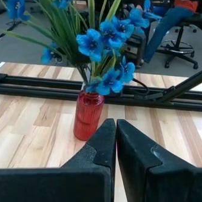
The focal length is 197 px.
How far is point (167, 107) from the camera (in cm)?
53.4
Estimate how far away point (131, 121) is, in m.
0.489
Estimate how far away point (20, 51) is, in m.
2.692
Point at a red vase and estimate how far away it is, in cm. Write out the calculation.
Location: (88, 114)
Edge pixels: (75, 112), (99, 119)
Apparent span = √((99 - 75)² + (119 - 112)²) = 25 px
Actual span ≈ 5.1 cm
Distance = focal length · actual span / apparent span = 197 · 5.1 / 25 = 40.2 cm
